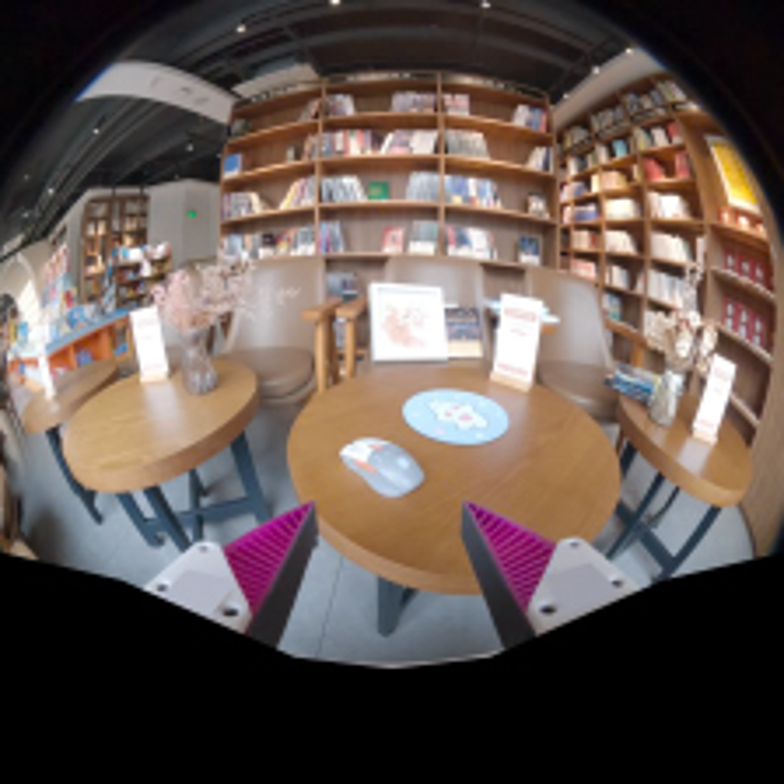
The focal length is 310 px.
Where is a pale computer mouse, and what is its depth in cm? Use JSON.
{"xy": [383, 463], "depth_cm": 39.2}
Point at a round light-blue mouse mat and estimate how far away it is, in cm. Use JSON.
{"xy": [456, 414], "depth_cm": 57.0}
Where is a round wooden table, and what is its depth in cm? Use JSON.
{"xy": [526, 498], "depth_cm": 36.8}
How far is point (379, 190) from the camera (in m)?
1.892
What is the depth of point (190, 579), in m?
0.068
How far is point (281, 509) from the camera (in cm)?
97.9
